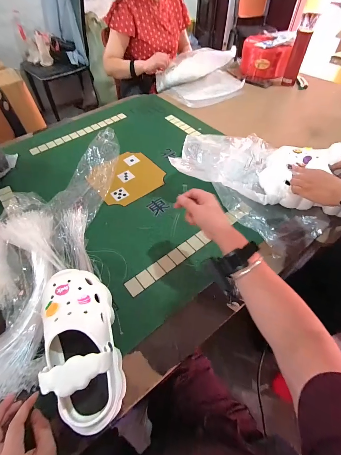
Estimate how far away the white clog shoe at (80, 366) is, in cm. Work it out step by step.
Opposite edges: (63, 269), (91, 435)
Actual size parallel to the image plane ≈ 28.7 cm
Size in the image = √((91 - 63)² + (435 - 269)²) = 168 px
Focal length ≈ 230 px
Distance from the camera = focal length · actual size / size in the image = 230 · 28.7 / 168 = 39.3 cm
